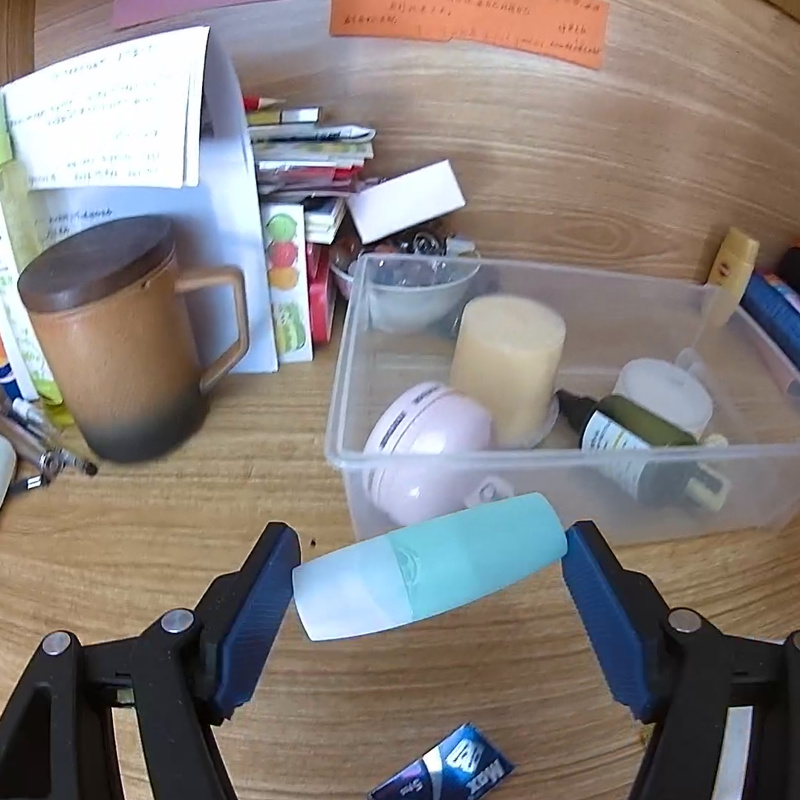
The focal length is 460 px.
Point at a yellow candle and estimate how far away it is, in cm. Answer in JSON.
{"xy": [509, 339], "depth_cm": 21.2}
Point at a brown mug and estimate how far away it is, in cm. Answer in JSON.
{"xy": [105, 305], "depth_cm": 15.7}
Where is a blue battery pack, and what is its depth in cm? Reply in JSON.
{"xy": [439, 784], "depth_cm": 12.1}
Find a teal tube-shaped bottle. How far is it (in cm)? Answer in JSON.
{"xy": [402, 576], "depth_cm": 10.4}
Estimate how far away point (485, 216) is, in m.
0.35
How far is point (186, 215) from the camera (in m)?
0.21
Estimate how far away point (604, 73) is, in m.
0.27
